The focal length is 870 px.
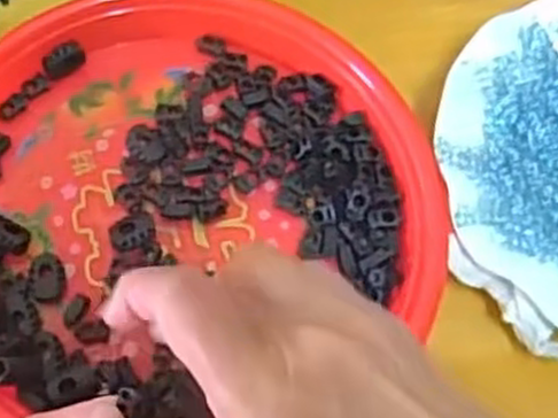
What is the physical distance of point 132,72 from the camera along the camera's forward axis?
449 millimetres

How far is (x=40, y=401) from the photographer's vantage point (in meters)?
0.36

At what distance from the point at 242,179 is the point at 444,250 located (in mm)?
97

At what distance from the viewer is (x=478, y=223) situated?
0.41 meters

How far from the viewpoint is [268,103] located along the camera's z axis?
1.450 feet

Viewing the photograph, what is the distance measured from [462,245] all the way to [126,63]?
7.40 inches

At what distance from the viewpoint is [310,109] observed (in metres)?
0.44

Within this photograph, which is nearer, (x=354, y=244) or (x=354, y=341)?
(x=354, y=341)

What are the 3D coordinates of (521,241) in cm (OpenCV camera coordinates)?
(10.4, 1.4, 41.4)

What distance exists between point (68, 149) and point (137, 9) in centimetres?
8.2

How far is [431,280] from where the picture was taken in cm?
40.1

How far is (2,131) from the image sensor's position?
423 mm

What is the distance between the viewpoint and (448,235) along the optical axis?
407 millimetres

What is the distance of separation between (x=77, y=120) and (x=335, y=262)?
0.14 meters

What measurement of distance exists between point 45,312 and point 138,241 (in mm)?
54

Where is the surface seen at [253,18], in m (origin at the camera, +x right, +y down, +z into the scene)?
(-0.014, -0.097, 0.449)

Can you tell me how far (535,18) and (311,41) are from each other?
0.11 m

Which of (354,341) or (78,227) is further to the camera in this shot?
(78,227)

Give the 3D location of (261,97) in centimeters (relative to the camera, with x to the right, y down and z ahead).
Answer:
(-1.0, -5.6, 44.4)

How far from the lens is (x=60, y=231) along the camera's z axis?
1.336 ft
